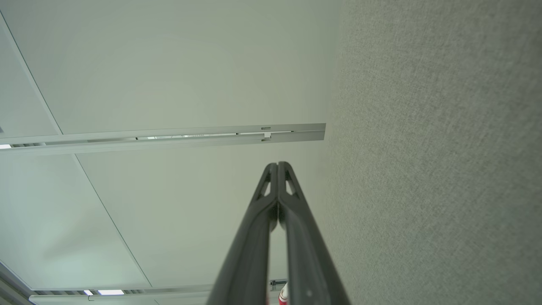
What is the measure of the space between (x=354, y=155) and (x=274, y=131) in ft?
1.769

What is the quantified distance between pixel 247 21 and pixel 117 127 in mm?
605

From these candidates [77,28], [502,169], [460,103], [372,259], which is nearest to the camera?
[502,169]

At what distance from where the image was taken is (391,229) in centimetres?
21.1

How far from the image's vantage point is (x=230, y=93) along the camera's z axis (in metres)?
0.728

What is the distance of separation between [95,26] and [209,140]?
1.608 ft

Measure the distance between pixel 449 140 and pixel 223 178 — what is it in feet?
2.779

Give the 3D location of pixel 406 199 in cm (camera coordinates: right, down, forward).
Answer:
(12.2, 4.2, 18.7)

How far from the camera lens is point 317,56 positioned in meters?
0.677

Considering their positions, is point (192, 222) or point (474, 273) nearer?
point (474, 273)

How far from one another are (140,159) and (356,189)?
2.788ft

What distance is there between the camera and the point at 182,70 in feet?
2.239

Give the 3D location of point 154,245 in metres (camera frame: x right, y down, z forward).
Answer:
(-0.616, 0.491, 1.096)

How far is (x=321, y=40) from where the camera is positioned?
65.3 cm

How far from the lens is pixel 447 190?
0.478ft

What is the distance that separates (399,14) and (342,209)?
0.263 metres

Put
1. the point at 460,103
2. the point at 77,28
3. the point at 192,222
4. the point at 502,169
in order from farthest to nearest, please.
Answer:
the point at 192,222 → the point at 77,28 → the point at 460,103 → the point at 502,169

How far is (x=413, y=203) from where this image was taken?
0.179 m

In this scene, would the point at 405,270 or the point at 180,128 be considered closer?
the point at 405,270

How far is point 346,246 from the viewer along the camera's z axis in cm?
32.1

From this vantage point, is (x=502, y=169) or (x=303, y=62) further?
(x=303, y=62)

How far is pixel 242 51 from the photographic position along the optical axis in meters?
0.660

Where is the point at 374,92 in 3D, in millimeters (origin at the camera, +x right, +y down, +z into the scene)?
(115, -67, 233)
